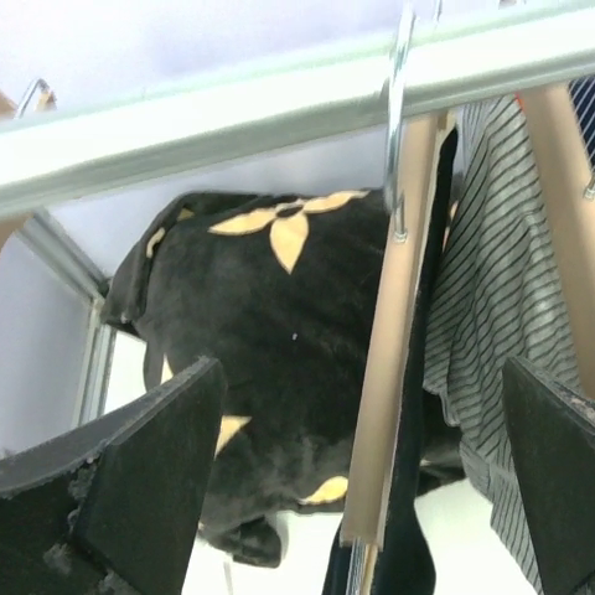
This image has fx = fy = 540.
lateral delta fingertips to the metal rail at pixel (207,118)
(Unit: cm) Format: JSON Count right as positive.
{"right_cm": -3}
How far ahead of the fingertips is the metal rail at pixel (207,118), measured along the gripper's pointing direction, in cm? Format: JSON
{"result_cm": 2}
